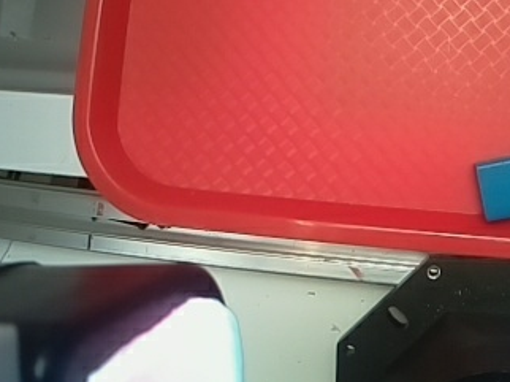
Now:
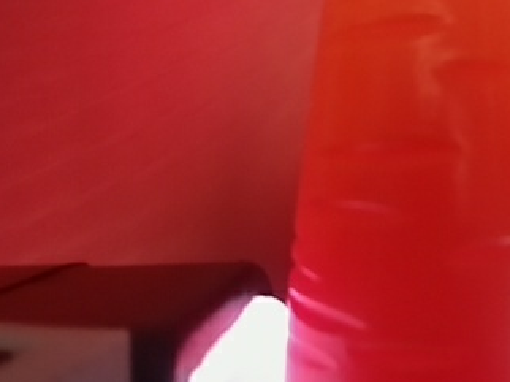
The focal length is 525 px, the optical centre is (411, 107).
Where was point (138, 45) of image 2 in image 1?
out of view
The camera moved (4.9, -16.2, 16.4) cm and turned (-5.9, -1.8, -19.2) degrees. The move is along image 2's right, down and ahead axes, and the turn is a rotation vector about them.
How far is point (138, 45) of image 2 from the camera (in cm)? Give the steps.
Same point in image 1: out of view, so can't triangulate
Depth by eye ≈ 11.9 cm
